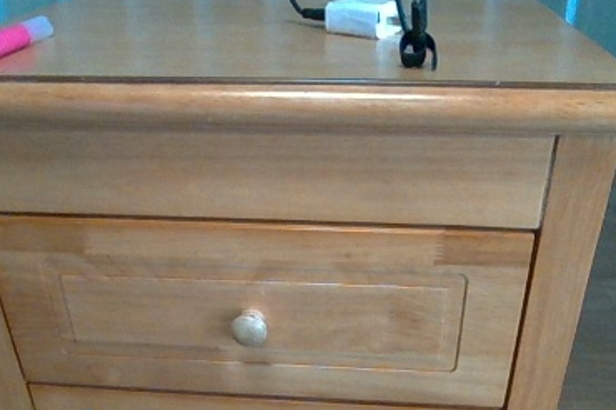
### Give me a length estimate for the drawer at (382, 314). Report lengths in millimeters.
about 365 mm

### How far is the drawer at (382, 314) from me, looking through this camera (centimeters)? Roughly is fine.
about 45 cm

